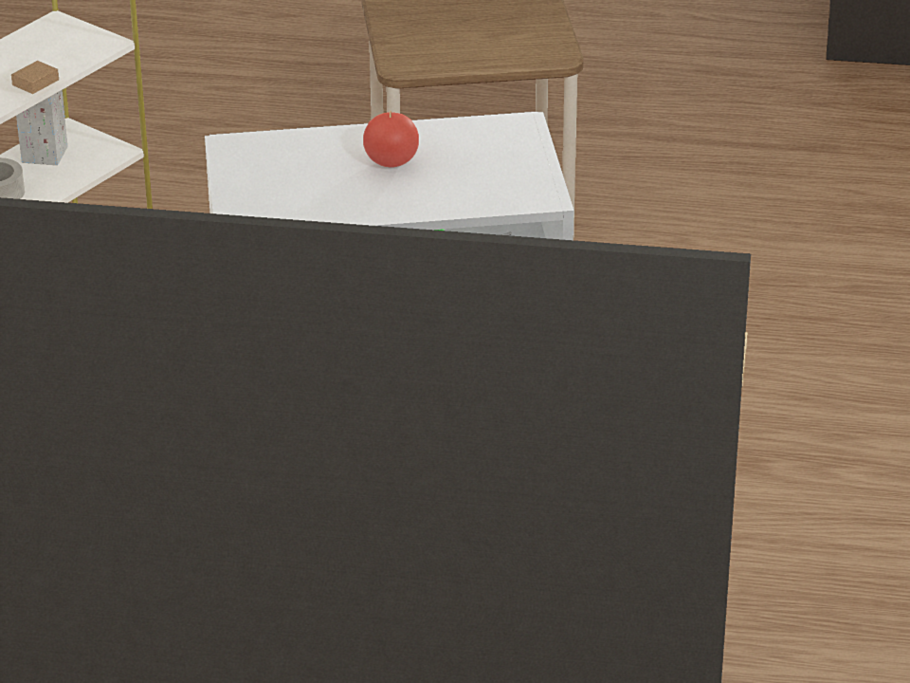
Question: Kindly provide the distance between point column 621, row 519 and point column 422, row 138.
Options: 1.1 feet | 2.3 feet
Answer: 2.3 feet

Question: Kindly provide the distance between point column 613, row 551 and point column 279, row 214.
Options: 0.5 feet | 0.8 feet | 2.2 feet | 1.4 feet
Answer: 2.2 feet

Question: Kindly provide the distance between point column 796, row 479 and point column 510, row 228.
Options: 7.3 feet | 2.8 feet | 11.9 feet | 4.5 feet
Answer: 4.5 feet

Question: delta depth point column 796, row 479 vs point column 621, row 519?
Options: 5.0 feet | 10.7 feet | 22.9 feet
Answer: 5.0 feet

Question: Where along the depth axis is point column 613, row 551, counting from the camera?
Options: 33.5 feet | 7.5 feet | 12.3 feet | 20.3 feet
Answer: 12.3 feet

